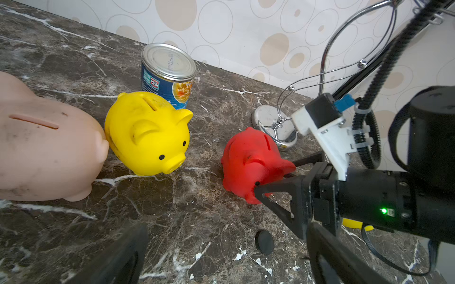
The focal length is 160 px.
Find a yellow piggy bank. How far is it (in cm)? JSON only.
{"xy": [146, 128], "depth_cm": 17.5}
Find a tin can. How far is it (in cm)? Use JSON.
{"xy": [168, 71], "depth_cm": 24.0}
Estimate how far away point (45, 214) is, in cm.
18.4
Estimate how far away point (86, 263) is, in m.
0.177
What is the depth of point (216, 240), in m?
0.246
